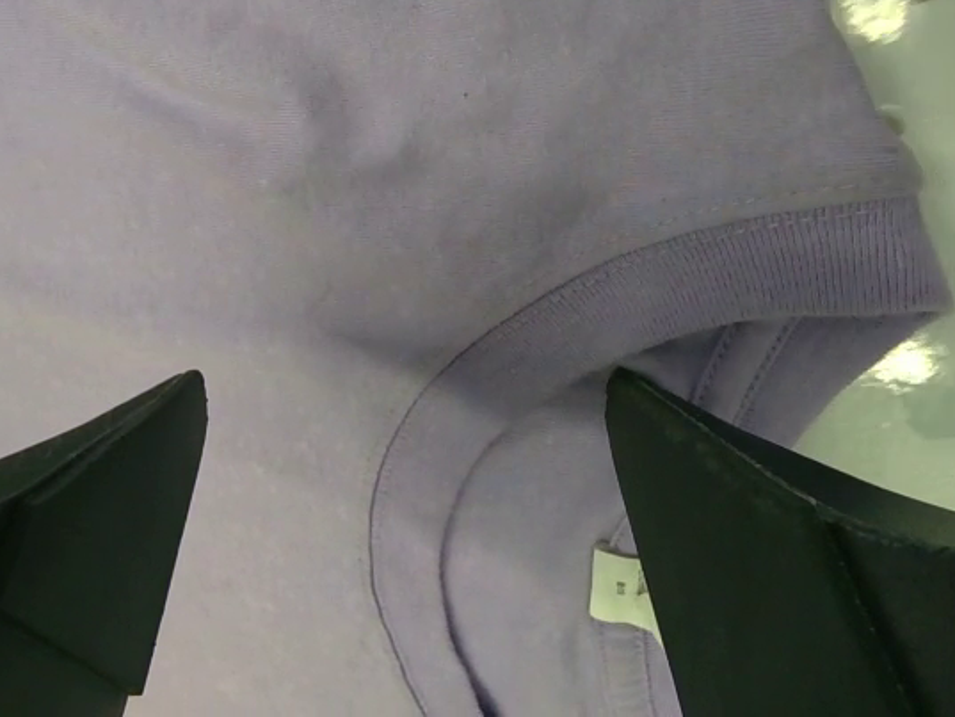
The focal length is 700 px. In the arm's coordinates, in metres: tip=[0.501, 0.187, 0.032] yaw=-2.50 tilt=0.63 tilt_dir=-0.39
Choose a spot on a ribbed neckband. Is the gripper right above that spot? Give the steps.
Ribbed neckband: at (541, 344)
Going straight down, the gripper lands at: (431, 355)
Error right in the image: about 0.026 m
Error up in the image: about 0.008 m
Image right, in the arm's axes = (cos(yaw), sin(yaw)) = (cos(-2.50), sin(-2.50)) = (-0.801, -0.598)
Image up, in the arm's axes = (-sin(yaw), cos(yaw)) = (0.598, -0.801)
Move = error right * image right + error up * image up = 0.026 * (-0.801, -0.598) + 0.008 * (0.598, -0.801) = (-0.016, -0.022) m
New position = tip + move = (0.501, 0.187) + (-0.016, -0.022) = (0.485, 0.165) m
Length of the move = sqrt((-0.016)^2 + (-0.022)^2) = 0.027 m
Lined up (within 0.02 m)? 0.027 >= 0.02, so no
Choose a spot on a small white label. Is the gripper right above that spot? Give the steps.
Small white label: at (619, 584)
Going straight down, the gripper lands at: (431, 355)
Error right in the image: about 0.048 m
Error up in the image: about -0.055 m
Image right, in the arm's axes = (cos(yaw), sin(yaw)) = (cos(-2.50), sin(-2.50)) = (-0.801, -0.598)
Image up, in the arm's axes = (-sin(yaw), cos(yaw)) = (0.598, -0.801)
Move = error right * image right + error up * image up = 0.048 * (-0.801, -0.598) + (-0.055) * (0.598, -0.801) = (-0.071, 0.015) m
New position = tip + move = (0.501, 0.187) + (-0.071, 0.015) = (0.430, 0.202) m
Length of the move = sqrt((-0.071)^2 + 0.015^2) = 0.073 m
Lined up (within 0.02 m)? 0.073 >= 0.02, so no
